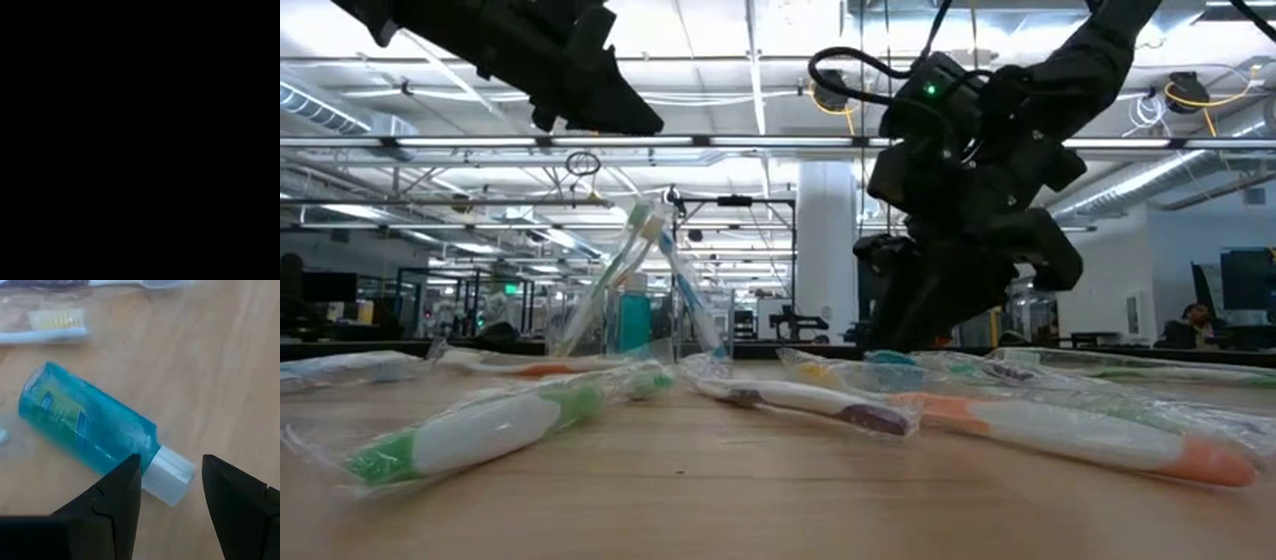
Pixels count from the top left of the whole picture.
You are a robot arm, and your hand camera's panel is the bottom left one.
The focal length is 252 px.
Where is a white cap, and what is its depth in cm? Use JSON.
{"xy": [170, 475], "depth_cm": 11.3}
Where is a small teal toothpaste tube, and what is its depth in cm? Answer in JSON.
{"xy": [84, 428], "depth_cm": 11.8}
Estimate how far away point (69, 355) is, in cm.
14.9
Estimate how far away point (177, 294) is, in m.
0.168
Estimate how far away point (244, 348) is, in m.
0.157
